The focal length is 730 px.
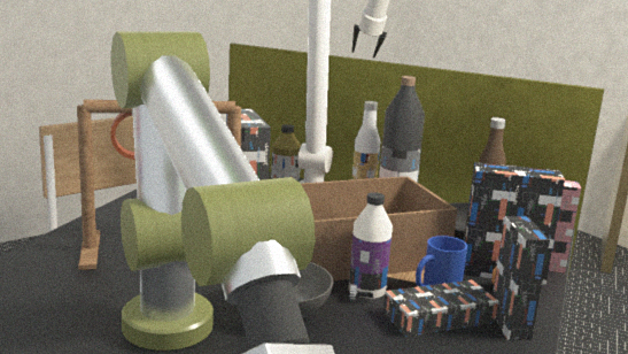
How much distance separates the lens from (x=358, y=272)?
126.1cm

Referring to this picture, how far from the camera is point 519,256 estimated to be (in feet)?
3.682

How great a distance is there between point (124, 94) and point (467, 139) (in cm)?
110.7

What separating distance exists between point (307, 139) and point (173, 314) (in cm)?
68.8

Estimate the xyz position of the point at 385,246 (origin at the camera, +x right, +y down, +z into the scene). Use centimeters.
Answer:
(12.2, 11.9, 124.7)

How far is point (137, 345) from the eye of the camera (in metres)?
1.076

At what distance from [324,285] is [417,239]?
0.778ft

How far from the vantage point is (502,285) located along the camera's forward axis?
1195 millimetres

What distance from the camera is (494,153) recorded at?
1622 millimetres

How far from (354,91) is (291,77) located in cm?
18.7

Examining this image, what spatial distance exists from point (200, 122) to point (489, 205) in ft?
2.163

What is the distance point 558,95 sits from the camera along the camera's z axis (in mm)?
1774

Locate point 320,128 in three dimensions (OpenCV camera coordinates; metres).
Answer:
(0.016, -0.111, 1.655)

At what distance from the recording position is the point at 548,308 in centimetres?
127.3

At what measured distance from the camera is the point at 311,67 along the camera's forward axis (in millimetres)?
1597

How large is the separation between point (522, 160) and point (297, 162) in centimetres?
58.1

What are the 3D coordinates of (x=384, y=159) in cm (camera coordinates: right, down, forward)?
(15.8, -4.0, 163.9)

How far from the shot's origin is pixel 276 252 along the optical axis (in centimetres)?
74.4
